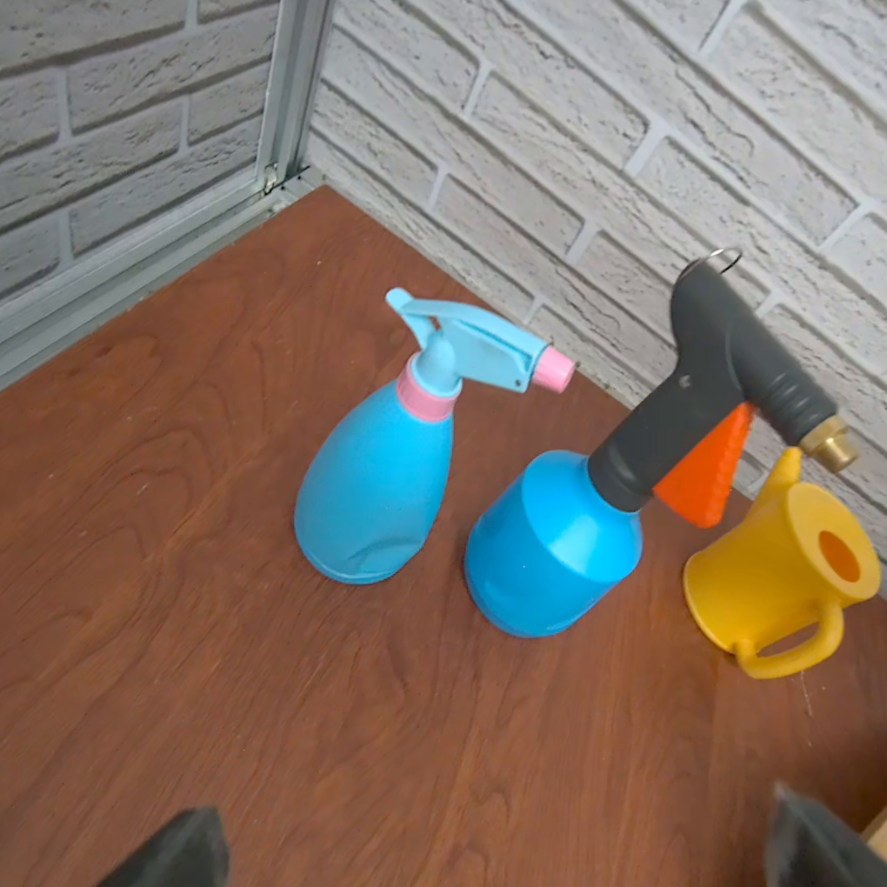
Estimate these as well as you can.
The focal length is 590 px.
Compared with the fingertips, the blue pressure sprayer near 373,486 sits off to the side by 0.069 m to the left.
To be in line with the yellow watering can near 790,566, the fingertips should slide 0.215 m to the right.
The along-axis distance from the fingertips to the yellow watering can near 790,566 works out to 0.303 m.
